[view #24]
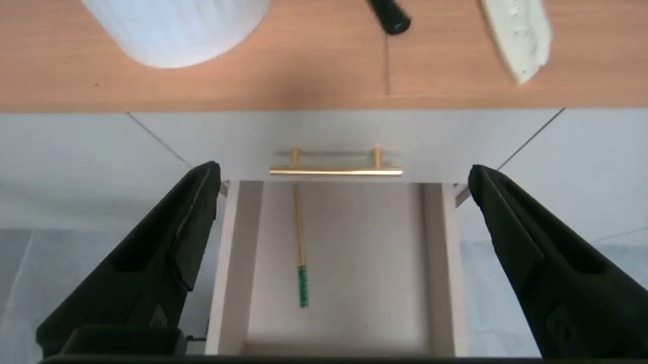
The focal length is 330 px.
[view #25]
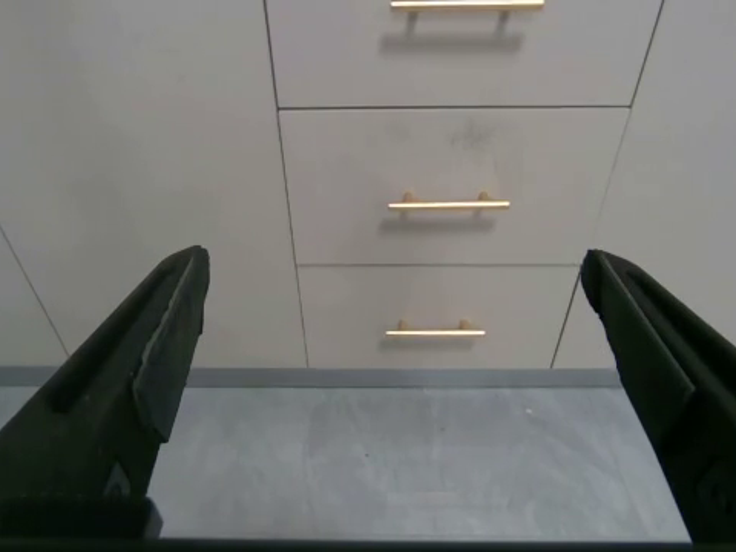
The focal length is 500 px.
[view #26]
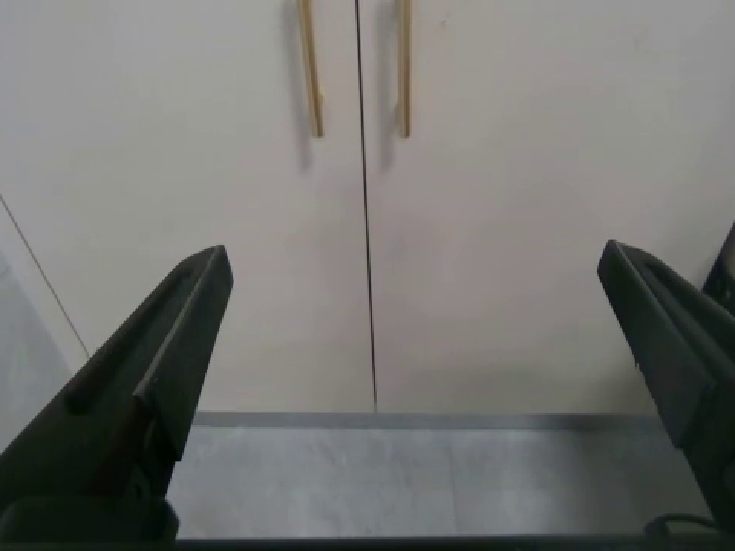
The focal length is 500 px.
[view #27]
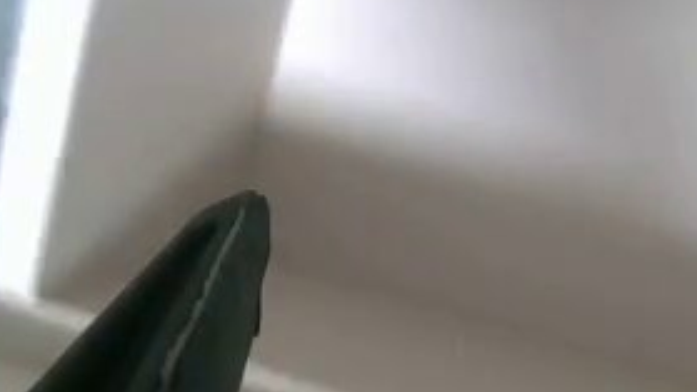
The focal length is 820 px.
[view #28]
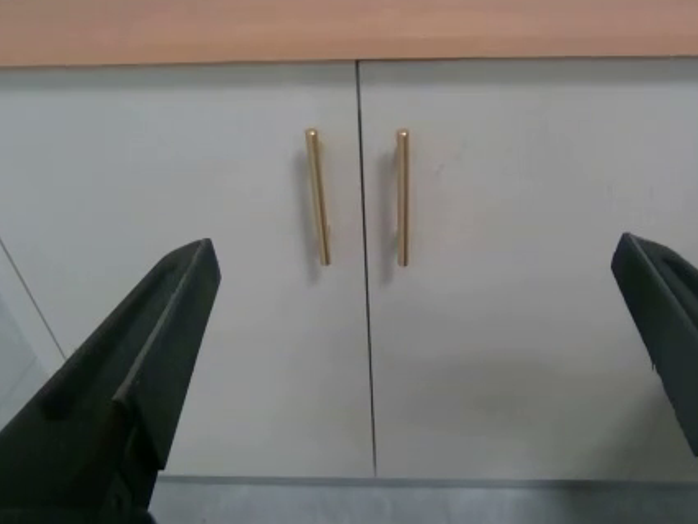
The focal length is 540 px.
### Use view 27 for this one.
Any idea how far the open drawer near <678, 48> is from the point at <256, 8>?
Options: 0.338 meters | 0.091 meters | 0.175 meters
0.175 meters

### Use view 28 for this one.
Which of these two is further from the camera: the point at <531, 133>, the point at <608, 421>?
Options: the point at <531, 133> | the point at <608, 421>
the point at <608, 421>

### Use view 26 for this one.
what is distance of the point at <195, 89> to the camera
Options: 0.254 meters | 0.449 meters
0.449 meters

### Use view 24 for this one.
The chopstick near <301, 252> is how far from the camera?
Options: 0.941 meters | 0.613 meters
0.613 meters

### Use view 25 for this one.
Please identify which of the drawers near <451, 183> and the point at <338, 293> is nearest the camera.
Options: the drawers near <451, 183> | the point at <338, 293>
the drawers near <451, 183>

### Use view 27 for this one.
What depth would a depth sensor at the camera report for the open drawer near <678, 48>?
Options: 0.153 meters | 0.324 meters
0.324 meters

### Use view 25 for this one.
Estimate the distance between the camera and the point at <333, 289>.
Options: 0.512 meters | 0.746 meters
0.746 meters

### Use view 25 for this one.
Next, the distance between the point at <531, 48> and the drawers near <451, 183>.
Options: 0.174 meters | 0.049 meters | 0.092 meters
0.174 meters

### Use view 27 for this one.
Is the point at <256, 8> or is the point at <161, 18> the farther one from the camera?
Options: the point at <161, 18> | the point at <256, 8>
the point at <256, 8>

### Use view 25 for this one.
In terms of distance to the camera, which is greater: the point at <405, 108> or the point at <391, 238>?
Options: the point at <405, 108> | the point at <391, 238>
the point at <391, 238>

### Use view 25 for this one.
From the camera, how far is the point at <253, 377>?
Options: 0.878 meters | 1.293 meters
0.878 meters

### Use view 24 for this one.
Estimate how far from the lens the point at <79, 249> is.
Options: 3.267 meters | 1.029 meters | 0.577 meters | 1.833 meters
1.029 meters

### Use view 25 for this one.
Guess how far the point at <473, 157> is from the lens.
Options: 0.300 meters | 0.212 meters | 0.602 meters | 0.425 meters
0.602 meters

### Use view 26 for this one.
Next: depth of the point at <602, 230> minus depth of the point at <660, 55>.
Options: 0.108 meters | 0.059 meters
0.108 meters

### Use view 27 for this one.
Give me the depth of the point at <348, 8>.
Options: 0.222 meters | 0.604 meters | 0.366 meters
0.366 meters

